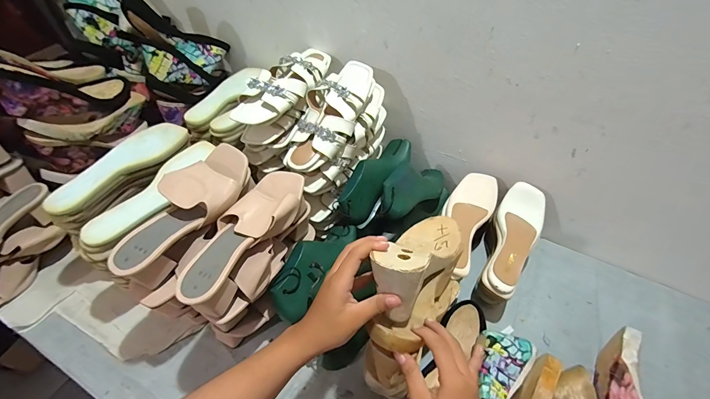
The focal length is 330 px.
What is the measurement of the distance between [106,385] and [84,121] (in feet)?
1.610

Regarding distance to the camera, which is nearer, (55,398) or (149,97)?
(149,97)

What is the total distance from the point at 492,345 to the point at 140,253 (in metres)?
0.538

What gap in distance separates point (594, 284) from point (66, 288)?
104.1cm

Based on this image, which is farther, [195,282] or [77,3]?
[77,3]

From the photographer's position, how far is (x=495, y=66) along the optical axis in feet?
1.851

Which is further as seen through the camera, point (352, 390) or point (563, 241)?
point (563, 241)

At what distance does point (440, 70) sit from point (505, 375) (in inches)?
20.86

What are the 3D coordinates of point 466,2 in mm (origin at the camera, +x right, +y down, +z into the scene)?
(177, -311, 524)

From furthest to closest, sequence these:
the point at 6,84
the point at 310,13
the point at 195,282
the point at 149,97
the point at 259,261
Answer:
1. the point at 149,97
2. the point at 310,13
3. the point at 6,84
4. the point at 259,261
5. the point at 195,282

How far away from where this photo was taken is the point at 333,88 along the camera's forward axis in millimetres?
606

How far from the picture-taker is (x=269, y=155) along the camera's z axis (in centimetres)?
67.0

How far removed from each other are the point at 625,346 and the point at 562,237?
25.2 cm

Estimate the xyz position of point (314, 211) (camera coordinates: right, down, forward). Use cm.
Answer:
(-8.1, 2.4, 66.9)

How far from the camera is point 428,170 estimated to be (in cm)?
78.7

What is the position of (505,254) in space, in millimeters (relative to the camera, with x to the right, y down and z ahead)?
(276, 100, 607)

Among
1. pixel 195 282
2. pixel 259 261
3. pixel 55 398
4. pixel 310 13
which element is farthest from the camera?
pixel 55 398

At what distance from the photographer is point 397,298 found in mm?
341

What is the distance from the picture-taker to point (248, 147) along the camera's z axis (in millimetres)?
677

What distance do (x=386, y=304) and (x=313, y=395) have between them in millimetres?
310

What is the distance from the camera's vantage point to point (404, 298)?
0.345m

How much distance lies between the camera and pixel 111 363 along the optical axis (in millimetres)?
552

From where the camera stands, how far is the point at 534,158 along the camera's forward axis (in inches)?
24.90
